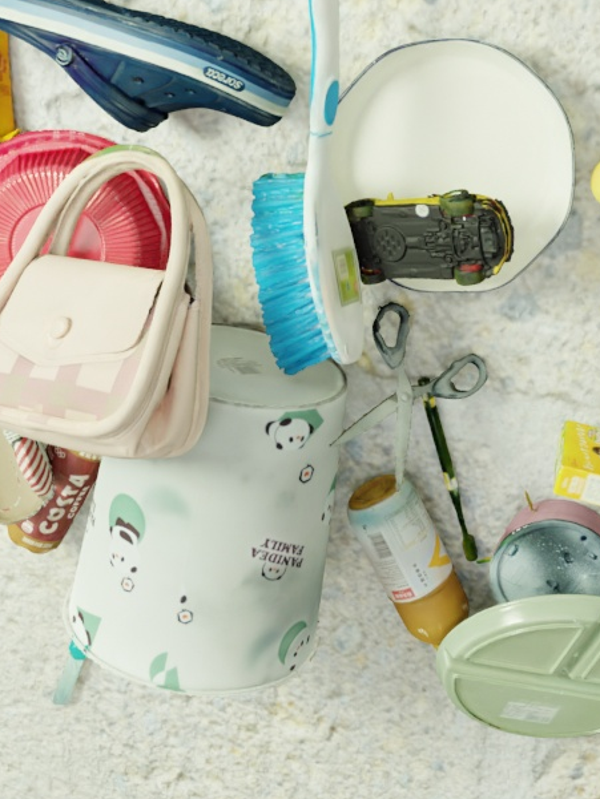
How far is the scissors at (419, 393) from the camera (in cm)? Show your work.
Edges: (482, 358), (394, 485)
Actual size across the line of sight ≈ 12.9 cm
Size in the image = √((482 - 394)² + (485 - 358)²) = 155 px
Focal length ≈ 1220 px
Distance = focal length · actual size / size in the image = 1220 · 12.9 / 155 = 101.5 cm
